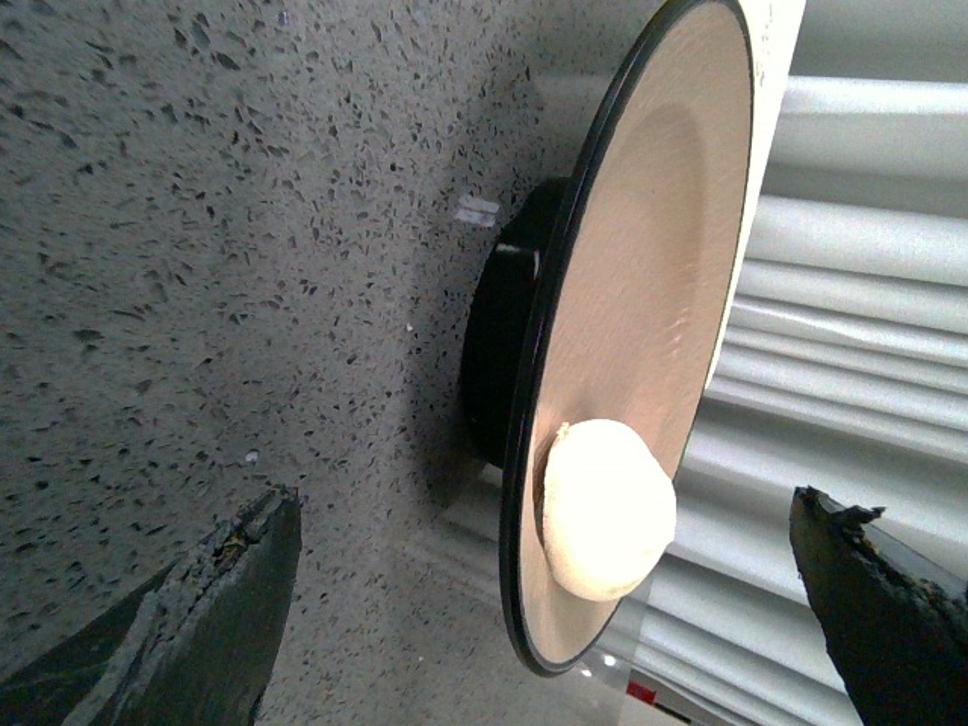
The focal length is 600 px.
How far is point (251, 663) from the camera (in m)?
0.083
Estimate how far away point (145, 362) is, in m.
0.097
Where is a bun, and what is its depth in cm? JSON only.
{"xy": [608, 507], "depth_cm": 17.6}
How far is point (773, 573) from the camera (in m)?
0.632
